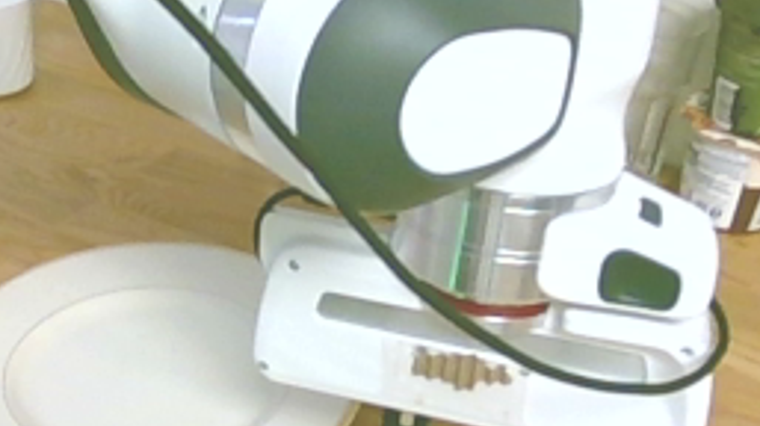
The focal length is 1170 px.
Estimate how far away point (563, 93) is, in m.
0.380
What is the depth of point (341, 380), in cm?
52.6
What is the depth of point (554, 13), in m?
0.361
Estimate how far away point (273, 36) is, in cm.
35.3
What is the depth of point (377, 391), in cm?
52.2
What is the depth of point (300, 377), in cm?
53.3
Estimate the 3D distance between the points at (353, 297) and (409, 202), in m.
0.134
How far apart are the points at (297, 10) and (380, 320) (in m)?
0.187
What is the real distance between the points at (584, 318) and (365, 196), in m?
0.137
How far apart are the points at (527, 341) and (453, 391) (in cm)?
4.0
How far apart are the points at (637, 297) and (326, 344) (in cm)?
13.6
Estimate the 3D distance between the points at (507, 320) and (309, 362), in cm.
9.6
